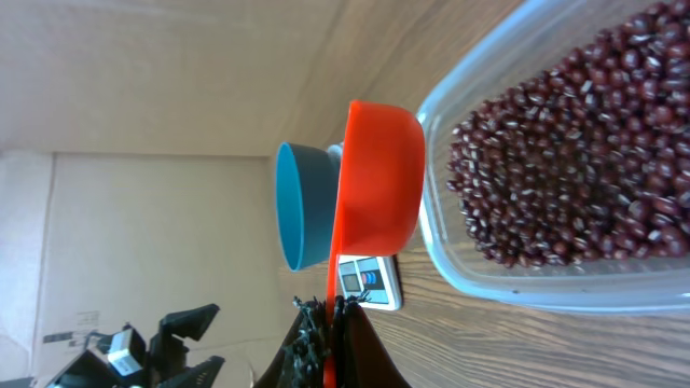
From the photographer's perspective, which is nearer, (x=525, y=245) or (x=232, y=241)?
(x=525, y=245)

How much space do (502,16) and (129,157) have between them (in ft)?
3.766

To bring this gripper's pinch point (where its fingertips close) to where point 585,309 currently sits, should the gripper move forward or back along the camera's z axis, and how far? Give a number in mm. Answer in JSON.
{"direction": "forward", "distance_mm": 32}

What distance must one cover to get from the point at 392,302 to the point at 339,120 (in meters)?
0.300

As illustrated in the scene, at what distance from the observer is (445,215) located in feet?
0.695

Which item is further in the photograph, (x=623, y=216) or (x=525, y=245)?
(x=525, y=245)

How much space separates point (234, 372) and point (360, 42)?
1080 mm

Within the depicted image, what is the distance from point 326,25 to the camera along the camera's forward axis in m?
0.563

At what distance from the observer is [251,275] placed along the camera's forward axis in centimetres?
119.1

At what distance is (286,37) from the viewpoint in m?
0.587

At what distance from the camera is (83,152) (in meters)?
1.026

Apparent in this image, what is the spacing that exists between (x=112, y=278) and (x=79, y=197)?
26.0cm

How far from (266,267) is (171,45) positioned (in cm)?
81.1

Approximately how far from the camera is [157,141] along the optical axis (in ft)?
3.264

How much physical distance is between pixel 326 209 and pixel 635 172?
289mm

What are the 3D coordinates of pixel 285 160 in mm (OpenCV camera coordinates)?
(-81, -46, 495)

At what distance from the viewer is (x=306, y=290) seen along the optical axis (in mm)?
818

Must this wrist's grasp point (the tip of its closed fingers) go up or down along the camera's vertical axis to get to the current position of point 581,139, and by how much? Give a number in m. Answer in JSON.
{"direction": "up", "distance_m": 0.058}

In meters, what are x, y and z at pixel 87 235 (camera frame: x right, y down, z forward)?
(-0.754, 0.127, 1.028)

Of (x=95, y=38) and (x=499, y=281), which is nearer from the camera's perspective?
(x=499, y=281)

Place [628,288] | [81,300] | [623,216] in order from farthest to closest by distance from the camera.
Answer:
[81,300] → [623,216] → [628,288]

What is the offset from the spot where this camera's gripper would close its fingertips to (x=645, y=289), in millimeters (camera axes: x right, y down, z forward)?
(96, -4, 15)

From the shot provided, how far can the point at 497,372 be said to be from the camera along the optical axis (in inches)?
10.29

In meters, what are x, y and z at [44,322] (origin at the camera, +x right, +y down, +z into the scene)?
(-0.834, 0.365, 0.971)

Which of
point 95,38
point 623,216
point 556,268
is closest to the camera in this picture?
point 623,216

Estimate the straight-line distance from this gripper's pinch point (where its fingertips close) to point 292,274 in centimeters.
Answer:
89.6

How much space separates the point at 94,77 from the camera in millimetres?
648
